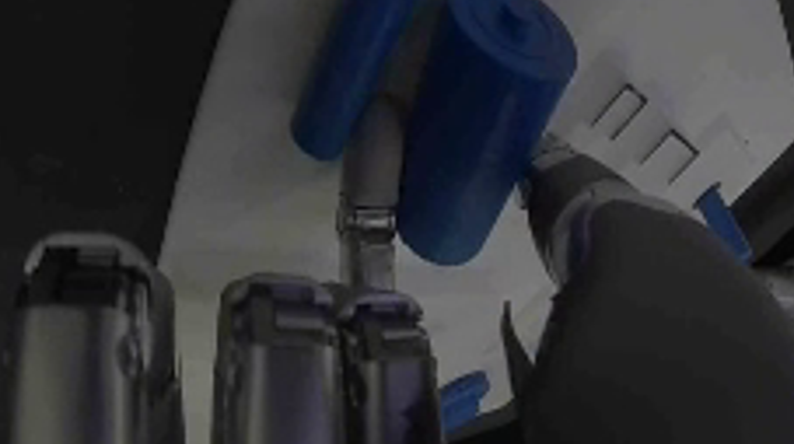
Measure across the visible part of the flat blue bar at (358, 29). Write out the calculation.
Physical size ≈ 1.4 cm
Edges: (334, 20), (396, 45)
Size in pixels = sqrt((396 - 334)^2 + (45 - 20)^2) = 67 px
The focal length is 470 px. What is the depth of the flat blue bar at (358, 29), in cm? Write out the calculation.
Distance from the camera = focal length * physical size / size in pixels = 470 * 1.4 / 67 = 9.8 cm
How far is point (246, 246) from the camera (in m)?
0.14
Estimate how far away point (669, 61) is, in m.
0.17
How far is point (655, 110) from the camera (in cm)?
16.0
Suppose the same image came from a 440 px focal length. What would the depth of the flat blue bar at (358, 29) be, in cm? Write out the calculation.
Distance from the camera = focal length * physical size / size in pixels = 440 * 1.4 / 67 = 9.2 cm
